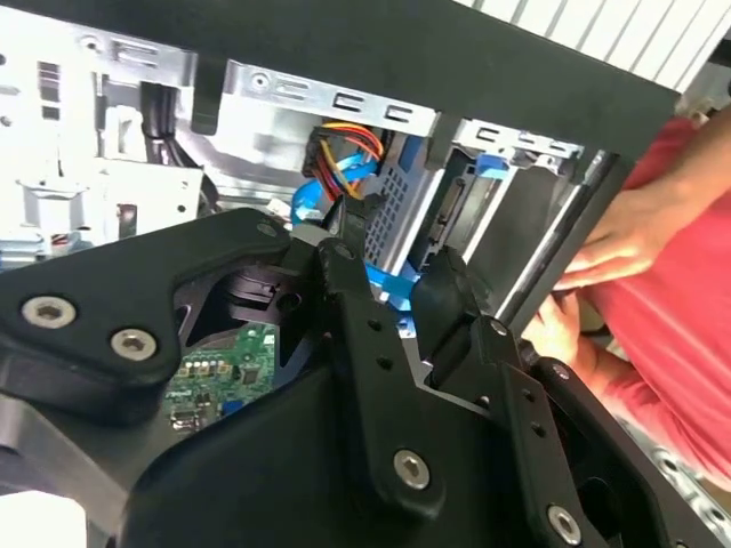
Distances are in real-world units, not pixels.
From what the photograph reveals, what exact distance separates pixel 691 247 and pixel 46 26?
2.529 ft

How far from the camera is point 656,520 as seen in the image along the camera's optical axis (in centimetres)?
7.8

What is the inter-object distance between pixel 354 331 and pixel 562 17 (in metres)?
0.398

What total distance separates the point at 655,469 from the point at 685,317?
27.67 inches

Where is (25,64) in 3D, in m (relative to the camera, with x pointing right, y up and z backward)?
(-0.097, 0.059, -0.128)

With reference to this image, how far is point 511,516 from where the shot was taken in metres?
0.067

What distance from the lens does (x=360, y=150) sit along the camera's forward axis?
10.49 inches

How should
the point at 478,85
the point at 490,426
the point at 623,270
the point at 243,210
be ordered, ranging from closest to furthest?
the point at 490,426 < the point at 243,210 < the point at 478,85 < the point at 623,270

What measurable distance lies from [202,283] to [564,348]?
63.5cm

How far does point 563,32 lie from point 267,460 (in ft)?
1.416

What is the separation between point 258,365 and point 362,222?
355 millimetres

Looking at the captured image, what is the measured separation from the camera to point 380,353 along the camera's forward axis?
0.083 meters

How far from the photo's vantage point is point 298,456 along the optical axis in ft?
0.215

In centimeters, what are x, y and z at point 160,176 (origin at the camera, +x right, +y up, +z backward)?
(-7.3, 3.4, -16.2)

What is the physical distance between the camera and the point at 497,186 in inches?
9.58

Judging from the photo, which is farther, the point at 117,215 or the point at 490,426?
the point at 117,215

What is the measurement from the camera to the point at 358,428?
6.7 centimetres

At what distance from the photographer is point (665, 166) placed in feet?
1.803

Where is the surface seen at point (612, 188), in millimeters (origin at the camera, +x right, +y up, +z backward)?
(138, 46, -248)

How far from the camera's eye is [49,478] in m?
0.065

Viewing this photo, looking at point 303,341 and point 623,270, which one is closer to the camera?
point 303,341

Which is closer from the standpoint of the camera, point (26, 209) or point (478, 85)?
point (26, 209)

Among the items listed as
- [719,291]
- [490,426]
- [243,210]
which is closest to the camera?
[490,426]
